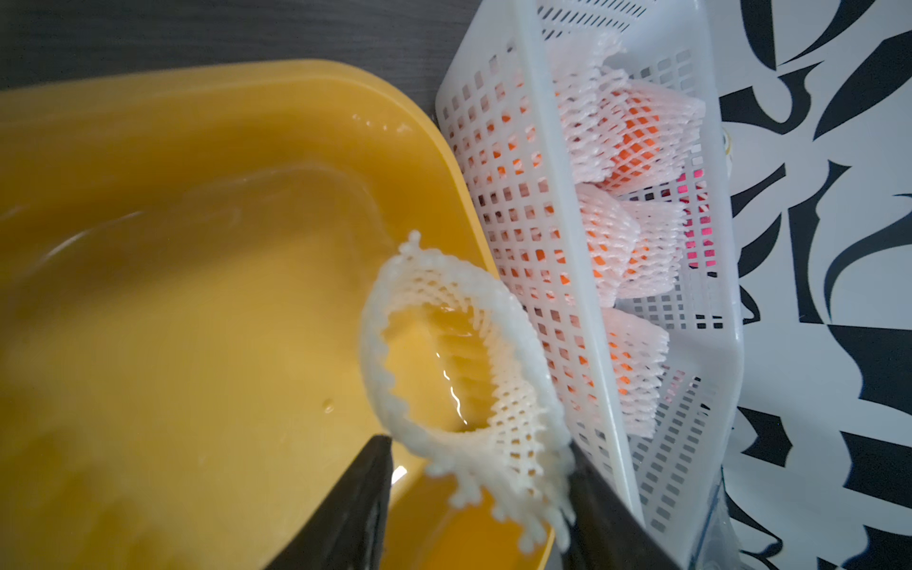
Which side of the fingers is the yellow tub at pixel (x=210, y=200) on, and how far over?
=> 105 mm left.
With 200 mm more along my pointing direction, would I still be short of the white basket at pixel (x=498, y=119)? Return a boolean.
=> False
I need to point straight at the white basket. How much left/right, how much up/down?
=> 16 mm right; 81 mm up.
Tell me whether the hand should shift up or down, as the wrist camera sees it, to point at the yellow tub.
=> Up.
